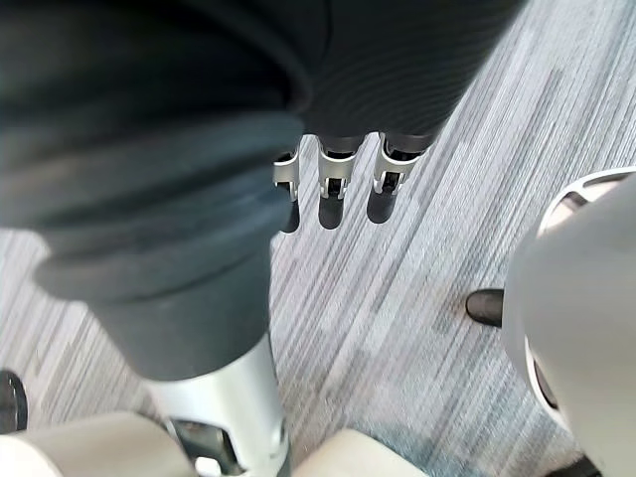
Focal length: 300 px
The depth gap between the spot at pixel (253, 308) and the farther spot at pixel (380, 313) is 0.514 m.
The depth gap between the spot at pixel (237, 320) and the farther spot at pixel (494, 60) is 0.511 m.
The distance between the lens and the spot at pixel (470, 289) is 0.530 m.
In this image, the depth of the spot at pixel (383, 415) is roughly 0.549 m.
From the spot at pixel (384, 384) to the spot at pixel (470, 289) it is 0.232 m.
